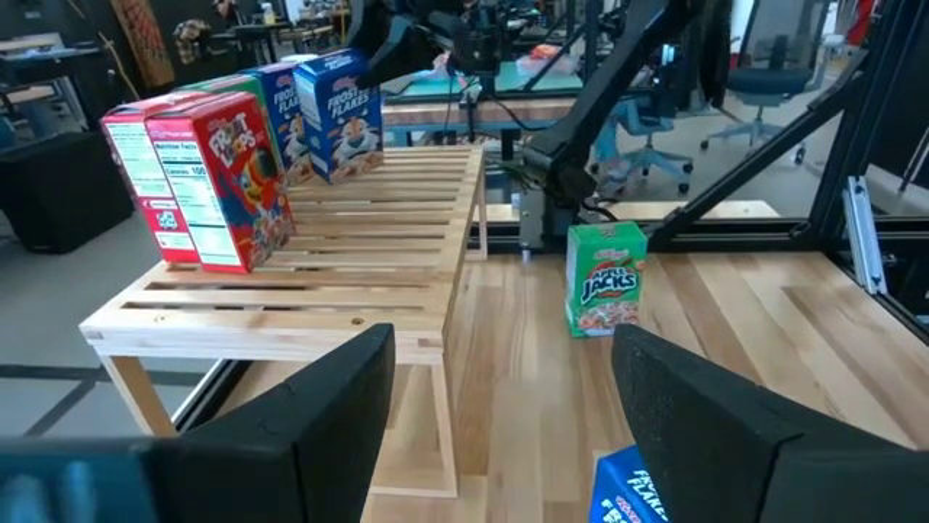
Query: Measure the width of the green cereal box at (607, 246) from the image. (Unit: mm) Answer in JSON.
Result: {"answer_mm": 78}
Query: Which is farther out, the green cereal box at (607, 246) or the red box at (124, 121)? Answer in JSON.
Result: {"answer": "green cereal box"}
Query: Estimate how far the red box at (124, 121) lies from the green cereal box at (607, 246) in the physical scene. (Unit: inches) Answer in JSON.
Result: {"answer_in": 16.6}
